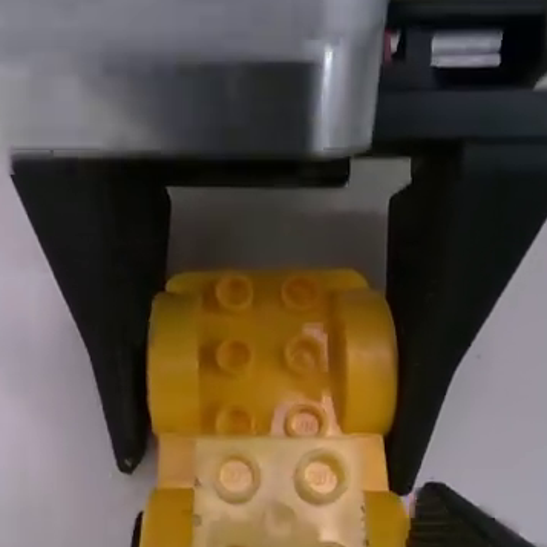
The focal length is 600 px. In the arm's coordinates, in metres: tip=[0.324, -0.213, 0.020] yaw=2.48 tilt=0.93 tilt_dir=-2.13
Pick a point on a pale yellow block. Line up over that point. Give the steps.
Pale yellow block: pixel (278, 535)
Where the gripper would land: (205, 533)
Error right in the picture ≈ 0.013 m
Error up in the picture ≈ -0.001 m
Picture right, in the arm's axes = (cos(yaw), sin(yaw)) = (cos(2.48), sin(2.48)) = (-0.789, 0.614)
Picture up, in the arm's axes = (-sin(yaw), cos(yaw)) = (-0.614, -0.789)
Move = error right · picture right + error up · picture up = 0.013 · (-0.789, 0.614) + (-0.001) · (-0.614, -0.789) = (-0.010, 0.009) m
Target = tip + move = (0.324, -0.213) + (-0.010, 0.009) = (0.314, -0.204) m
Distance to move = √((-0.010)² + 0.009²) = 0.013 m
Lined up before moving (within 0.02 m)? 0.013 < 0.02, so yes
